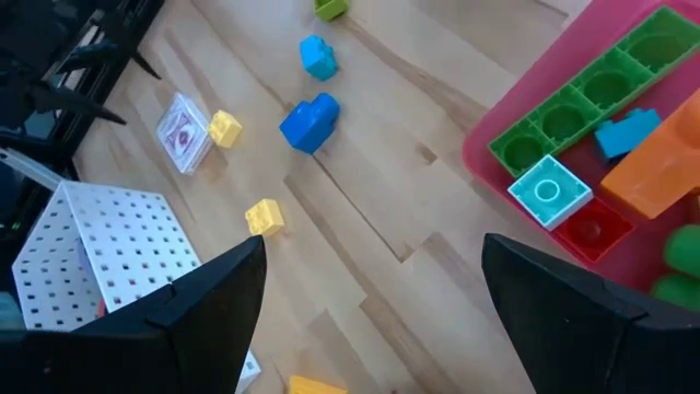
If a visual-servo error is the lighter blue block @ (x=548, y=190)'s pixel position minus the orange block @ (x=654, y=176)'s, does the x part of that error point right or left?
A) right
B) left
B) left
Suppose someone exchanges the positions of the orange block @ (x=654, y=176) and the lighter blue block @ (x=548, y=190); where would the orange block @ (x=654, y=176) sit relative to the lighter blue block @ (x=548, y=190) in the photo, right or left?
A) left
B) right
A) left
In image coordinates where y increases downward, which object has the smaller y value: the long green block @ (x=662, y=42) or the lighter blue block @ (x=548, y=190)?
A) the long green block
B) the lighter blue block
A) the long green block
